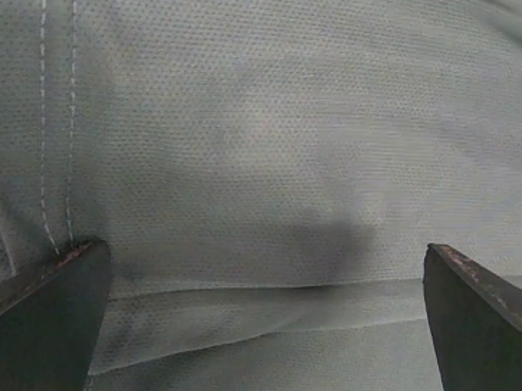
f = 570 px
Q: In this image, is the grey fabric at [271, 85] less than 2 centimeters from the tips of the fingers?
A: no
